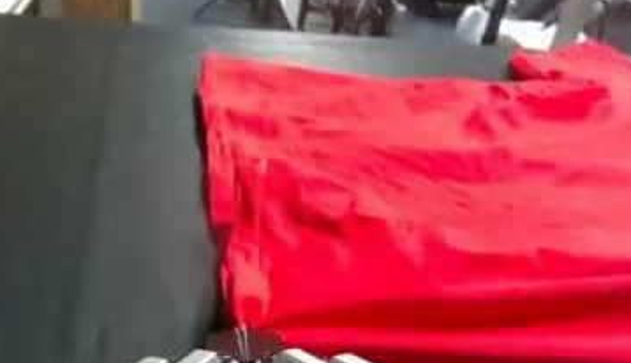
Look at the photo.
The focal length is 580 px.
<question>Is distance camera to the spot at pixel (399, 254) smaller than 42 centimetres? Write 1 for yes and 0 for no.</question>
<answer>1</answer>
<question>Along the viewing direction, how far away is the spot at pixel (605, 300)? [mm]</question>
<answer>278 millimetres</answer>
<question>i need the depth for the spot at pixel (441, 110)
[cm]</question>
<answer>46.7 centimetres</answer>
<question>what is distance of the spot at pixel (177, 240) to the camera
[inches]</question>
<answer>11.2 inches</answer>
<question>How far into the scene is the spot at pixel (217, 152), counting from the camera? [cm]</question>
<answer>35.2 centimetres</answer>
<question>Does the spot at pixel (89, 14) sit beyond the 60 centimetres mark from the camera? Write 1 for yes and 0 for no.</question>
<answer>1</answer>
